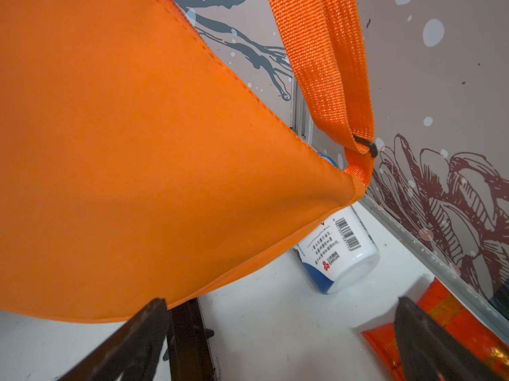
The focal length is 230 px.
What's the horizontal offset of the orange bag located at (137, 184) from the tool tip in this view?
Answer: left by 6.6 cm
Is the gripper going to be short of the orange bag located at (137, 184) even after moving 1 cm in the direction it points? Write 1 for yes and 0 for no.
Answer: 1
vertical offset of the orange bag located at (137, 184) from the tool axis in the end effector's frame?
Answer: up by 3.8 cm
